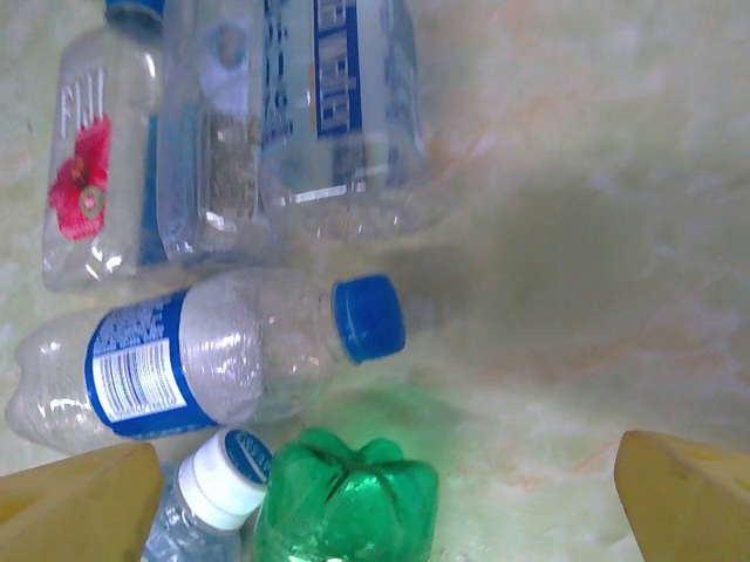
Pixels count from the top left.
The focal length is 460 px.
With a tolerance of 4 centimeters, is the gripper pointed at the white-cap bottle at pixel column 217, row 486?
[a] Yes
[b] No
[b] No

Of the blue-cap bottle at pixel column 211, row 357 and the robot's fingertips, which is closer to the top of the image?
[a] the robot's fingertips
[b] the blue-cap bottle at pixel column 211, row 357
[b] the blue-cap bottle at pixel column 211, row 357

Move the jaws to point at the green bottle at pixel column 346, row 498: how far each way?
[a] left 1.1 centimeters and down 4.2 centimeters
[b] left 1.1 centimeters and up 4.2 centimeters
[a] left 1.1 centimeters and down 4.2 centimeters

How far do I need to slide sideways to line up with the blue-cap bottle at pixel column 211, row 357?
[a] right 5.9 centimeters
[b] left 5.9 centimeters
[b] left 5.9 centimeters

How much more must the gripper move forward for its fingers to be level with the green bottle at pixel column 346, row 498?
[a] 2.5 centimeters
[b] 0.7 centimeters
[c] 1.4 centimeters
[a] 2.5 centimeters

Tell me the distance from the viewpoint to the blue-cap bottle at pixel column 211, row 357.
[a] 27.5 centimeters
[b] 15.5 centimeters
[b] 15.5 centimeters

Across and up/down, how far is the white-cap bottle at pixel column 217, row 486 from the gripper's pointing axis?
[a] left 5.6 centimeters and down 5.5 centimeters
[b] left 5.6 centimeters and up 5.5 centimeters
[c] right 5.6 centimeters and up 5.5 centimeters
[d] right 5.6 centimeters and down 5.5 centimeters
[a] left 5.6 centimeters and down 5.5 centimeters

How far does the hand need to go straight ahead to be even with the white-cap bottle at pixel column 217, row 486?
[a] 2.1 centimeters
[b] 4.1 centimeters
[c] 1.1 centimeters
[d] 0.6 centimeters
[b] 4.1 centimeters

